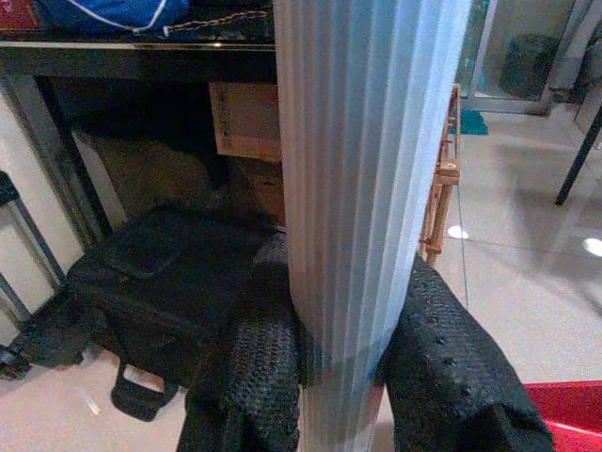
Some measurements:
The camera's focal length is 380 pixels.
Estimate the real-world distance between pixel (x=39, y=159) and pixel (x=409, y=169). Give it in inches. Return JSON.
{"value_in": 46.6}
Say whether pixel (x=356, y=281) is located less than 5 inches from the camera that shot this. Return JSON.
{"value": true}
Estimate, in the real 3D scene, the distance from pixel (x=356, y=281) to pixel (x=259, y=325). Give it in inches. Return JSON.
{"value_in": 0.8}
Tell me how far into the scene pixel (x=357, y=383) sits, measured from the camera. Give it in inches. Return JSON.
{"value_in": 3.0}
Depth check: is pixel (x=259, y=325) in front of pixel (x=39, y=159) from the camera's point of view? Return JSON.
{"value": true}
